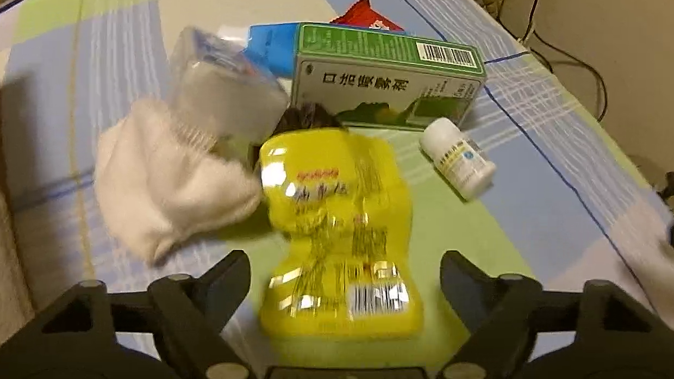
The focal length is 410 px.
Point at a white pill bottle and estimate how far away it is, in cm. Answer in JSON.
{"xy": [459, 156], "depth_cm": 23.3}
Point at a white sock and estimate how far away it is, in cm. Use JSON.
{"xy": [166, 172], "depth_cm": 16.5}
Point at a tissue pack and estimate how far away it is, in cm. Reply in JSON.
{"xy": [226, 81], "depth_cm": 17.9}
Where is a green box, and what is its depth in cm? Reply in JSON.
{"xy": [388, 75], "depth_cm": 23.0}
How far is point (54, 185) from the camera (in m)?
0.201
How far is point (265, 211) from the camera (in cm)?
21.8
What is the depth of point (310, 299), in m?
0.175
